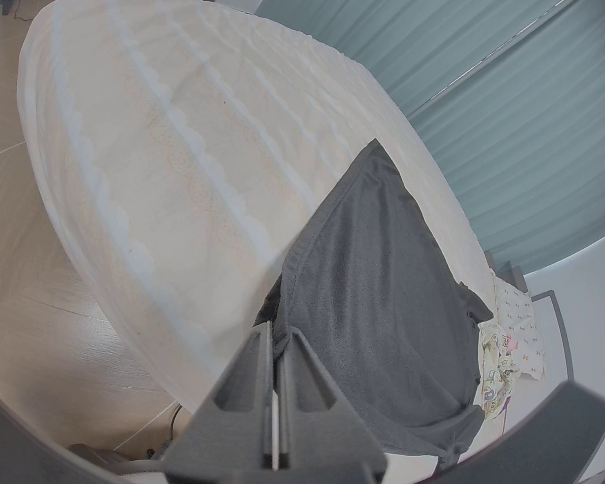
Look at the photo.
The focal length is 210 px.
[request] Estimate, in the real 3D scene, the distance from the point at (417, 62) to the point at (209, 298). Round it.
[reply] 71 inches
[request] Does the gap between the lens and the point at (133, 117) exceed 9.7 inches? Write 1 for yes and 0 for no.
[reply] 0
[request] What is the Euclidean distance between the point at (181, 112) and the point at (203, 111)? Round it.
[reply] 1 inch
[request] which is nearer, the point at (209, 298) or the point at (344, 136)
[reply] the point at (209, 298)
[request] Give me the range from the camera to the point at (203, 111). Round it.
[reply] 6 inches
